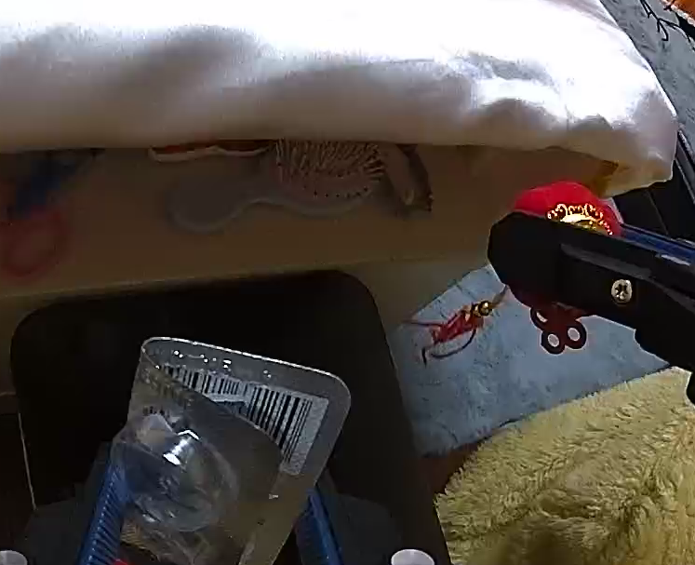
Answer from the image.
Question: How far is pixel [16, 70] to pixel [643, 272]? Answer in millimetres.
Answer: 150

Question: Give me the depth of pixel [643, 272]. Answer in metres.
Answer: 0.112

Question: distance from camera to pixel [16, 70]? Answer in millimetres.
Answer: 115

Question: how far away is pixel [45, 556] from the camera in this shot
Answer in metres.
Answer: 0.072

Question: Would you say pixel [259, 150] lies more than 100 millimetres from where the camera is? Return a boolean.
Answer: True

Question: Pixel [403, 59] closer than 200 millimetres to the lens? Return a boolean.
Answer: True

